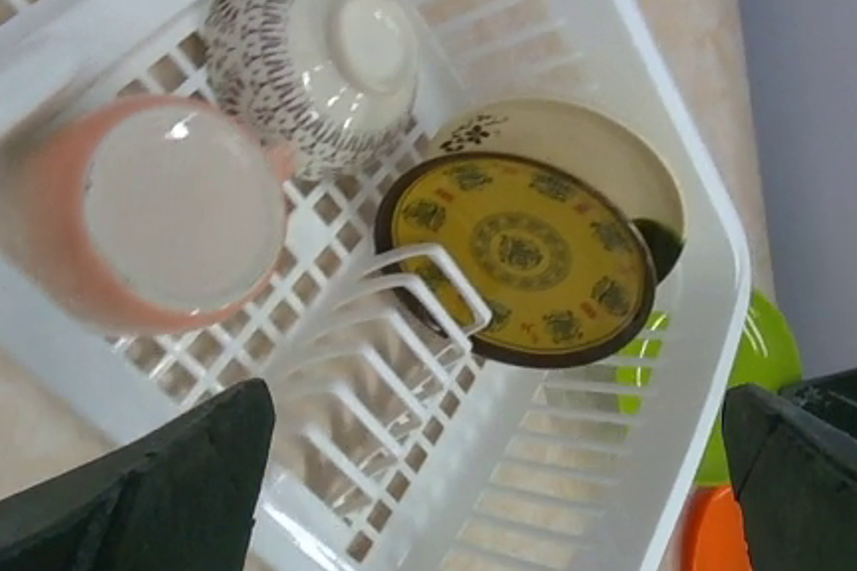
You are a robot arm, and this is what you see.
Measured from the fingertips, the small white patterned bowl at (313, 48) is 10.2 inches away.
Measured from the fingertips, the brown-yellow plate at (537, 241) is 10.3 inches away.
